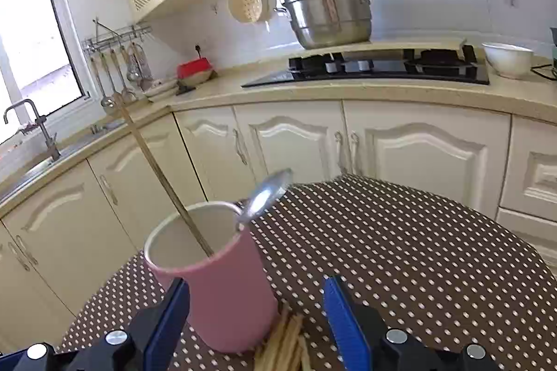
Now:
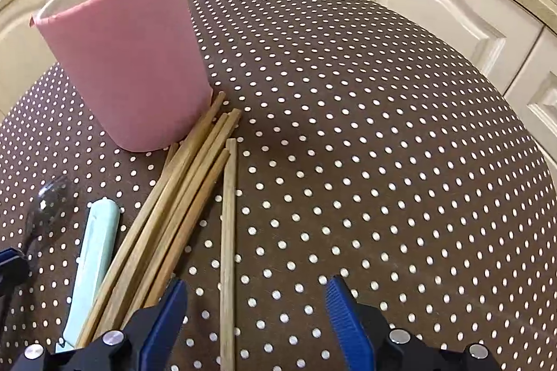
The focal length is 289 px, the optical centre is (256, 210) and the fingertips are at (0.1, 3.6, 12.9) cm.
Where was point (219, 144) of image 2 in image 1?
[294, 341]
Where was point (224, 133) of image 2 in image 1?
[295, 333]
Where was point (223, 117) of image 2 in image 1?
[291, 321]
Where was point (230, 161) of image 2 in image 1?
[304, 352]
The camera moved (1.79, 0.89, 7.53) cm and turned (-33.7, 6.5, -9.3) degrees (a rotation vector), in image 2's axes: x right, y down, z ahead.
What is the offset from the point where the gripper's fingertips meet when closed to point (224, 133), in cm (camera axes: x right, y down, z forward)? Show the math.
Same point in image 1: (295, 333)
Lens distortion: too large to triangulate
Depth by eye ≈ 15.7 cm
Right of the camera = (x - centre x) × depth / focal length = (224 - 256) × 15.7 / 289 = -1.7 cm
Down from the camera = (y - centre y) × depth / focal length = (133 - 210) × 15.7 / 289 = -4.2 cm
Offset = (right, down, depth) - fingertips = (-1.7, -4.2, 15.7) - (0.1, 3.6, 12.9) = (-1.8, -7.8, 2.8) cm
Between the fingers? no
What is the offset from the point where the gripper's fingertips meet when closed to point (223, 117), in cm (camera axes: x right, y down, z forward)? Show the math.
Same point in image 1: (291, 321)
Lens distortion: too large to triangulate
Depth by eye ≈ 16.3 cm
Right of the camera ≈ -1.9 cm
Down from the camera ≈ -5.5 cm
Offset = (right, down, depth) - fingertips = (-1.9, -5.5, 16.3) - (0.1, 3.6, 12.9) = (-2.0, -9.1, 3.4) cm
Between the fingers? no
